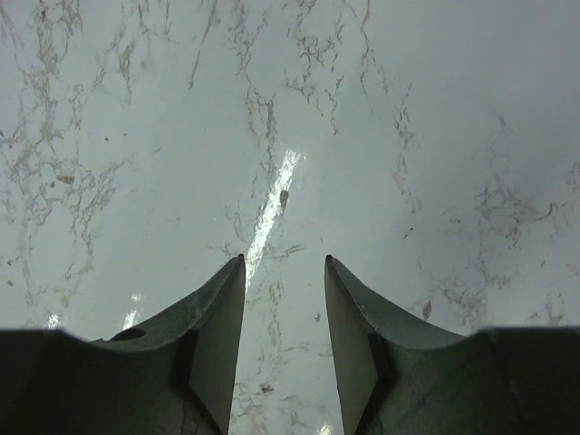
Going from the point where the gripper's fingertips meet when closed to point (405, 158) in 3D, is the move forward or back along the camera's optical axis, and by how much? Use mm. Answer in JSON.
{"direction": "forward", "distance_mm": 85}

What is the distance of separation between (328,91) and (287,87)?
0.102ft

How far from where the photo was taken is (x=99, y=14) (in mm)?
311

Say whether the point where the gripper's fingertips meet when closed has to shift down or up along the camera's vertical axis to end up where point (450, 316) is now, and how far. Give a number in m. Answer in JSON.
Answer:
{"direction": "down", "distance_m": 0.046}

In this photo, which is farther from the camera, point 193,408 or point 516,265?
point 516,265

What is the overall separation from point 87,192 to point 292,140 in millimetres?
221

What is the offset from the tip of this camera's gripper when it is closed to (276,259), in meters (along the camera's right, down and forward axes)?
(-0.007, 0.012, 0.130)

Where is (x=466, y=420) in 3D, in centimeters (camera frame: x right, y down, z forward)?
(2.0, 2.3, 4.0)

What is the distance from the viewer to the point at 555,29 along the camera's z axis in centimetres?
19.5

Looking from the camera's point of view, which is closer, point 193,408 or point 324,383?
point 193,408

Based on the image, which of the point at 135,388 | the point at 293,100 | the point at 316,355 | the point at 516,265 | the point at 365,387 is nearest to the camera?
the point at 135,388

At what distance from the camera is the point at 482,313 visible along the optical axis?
0.752 ft

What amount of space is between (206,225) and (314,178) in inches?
4.07

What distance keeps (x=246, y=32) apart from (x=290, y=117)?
0.238 ft

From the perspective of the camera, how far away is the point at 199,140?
0.291 metres

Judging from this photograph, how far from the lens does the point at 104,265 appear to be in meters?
0.352

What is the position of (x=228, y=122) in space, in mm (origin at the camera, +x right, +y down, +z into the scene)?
(-47, -75, 279)

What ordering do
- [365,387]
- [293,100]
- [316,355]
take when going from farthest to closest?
[316,355]
[293,100]
[365,387]

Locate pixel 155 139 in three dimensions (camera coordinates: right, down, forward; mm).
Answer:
(-116, -69, 307)

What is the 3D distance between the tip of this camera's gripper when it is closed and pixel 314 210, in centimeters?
11.8

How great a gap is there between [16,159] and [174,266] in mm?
228

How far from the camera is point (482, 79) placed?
0.211 m

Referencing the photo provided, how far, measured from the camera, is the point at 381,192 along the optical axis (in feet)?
0.796

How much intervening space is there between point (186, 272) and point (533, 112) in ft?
0.921

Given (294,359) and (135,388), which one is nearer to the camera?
(135,388)

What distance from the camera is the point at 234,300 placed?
0.395ft

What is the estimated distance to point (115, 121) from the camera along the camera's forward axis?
0.321 m
